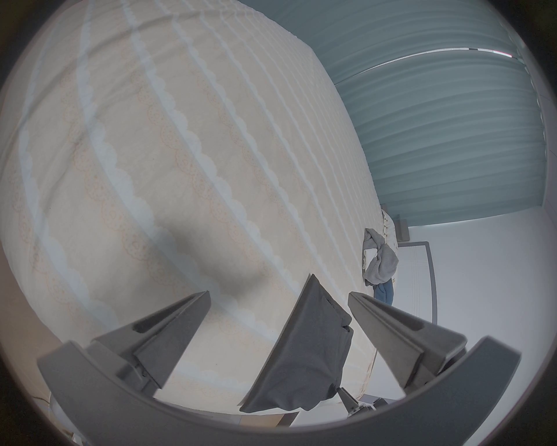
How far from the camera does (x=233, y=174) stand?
0.534 ft

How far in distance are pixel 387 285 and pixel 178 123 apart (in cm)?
95.0

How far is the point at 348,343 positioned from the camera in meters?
0.327

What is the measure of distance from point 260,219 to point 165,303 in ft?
0.434

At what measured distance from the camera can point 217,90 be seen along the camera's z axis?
0.150 meters

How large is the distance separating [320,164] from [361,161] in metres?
0.683

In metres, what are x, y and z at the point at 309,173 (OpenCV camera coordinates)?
(0.064, -0.099, 0.287)

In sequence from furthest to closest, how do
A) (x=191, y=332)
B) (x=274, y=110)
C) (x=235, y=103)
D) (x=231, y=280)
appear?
(x=274, y=110) > (x=235, y=103) > (x=231, y=280) > (x=191, y=332)

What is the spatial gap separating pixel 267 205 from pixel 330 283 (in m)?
0.230

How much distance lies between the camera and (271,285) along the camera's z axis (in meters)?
0.185

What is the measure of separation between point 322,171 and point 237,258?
0.917 feet

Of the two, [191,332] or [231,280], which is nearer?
[191,332]

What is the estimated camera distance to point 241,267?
15.7 cm

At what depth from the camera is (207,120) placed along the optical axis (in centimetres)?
14.1

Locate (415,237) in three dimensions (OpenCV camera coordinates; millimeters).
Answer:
(1550, 157, 1307)

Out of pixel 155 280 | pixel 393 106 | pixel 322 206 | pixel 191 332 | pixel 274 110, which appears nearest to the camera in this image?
pixel 191 332

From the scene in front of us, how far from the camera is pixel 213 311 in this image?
12.5cm

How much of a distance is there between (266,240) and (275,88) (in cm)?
30.0

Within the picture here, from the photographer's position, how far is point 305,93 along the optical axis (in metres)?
0.351

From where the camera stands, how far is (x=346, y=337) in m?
0.325

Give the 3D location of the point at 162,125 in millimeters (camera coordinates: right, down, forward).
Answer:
(-108, -92, 105)

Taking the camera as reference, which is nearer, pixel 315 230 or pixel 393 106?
pixel 315 230

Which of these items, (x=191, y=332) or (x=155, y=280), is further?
(x=155, y=280)
